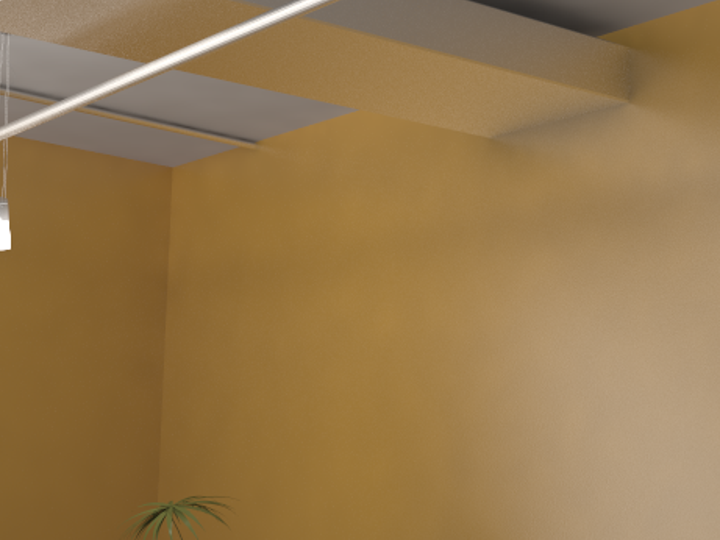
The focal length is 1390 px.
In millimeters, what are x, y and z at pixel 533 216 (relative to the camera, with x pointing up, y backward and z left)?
(293, -7915, -952)

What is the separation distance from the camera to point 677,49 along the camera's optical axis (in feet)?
24.1

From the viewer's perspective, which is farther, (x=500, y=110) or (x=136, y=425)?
(x=136, y=425)

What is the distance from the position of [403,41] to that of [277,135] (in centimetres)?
345

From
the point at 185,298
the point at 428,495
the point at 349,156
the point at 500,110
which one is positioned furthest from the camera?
the point at 185,298

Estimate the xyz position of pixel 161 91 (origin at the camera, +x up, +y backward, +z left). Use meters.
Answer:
(1.14, -8.82, 1.26)

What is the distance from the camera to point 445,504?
26.6 ft

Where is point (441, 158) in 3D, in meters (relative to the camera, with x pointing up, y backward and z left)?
(0.67, -8.55, -0.48)

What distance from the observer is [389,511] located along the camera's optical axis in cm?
846

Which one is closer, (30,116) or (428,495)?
(30,116)

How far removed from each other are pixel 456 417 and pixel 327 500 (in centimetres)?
126

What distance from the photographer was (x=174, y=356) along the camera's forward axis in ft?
34.5

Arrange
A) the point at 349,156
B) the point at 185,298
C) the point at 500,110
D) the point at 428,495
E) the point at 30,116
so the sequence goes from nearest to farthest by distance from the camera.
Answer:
1. the point at 30,116
2. the point at 500,110
3. the point at 428,495
4. the point at 349,156
5. the point at 185,298

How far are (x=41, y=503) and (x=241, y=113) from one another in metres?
3.15

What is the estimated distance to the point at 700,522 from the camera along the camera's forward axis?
6.82 metres

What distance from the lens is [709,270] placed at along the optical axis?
6.99 meters

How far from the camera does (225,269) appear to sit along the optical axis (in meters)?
10.1

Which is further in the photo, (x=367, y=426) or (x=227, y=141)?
(x=227, y=141)

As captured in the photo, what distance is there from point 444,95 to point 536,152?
85 centimetres

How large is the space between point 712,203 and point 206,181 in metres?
4.47

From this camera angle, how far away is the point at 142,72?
19.7 ft

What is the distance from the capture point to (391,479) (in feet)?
27.9

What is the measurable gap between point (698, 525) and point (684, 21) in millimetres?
2527
